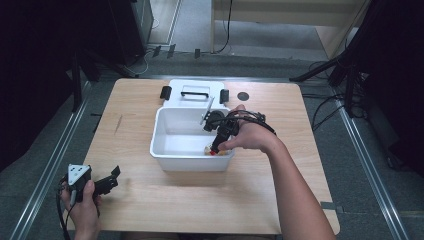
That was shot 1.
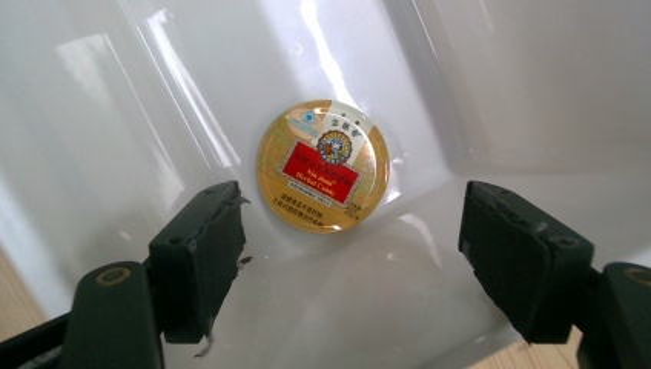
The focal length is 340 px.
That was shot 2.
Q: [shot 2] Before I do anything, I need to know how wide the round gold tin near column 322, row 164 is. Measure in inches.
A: To grasp the round gold tin near column 322, row 164, the gripper must open about 2.7 inches.
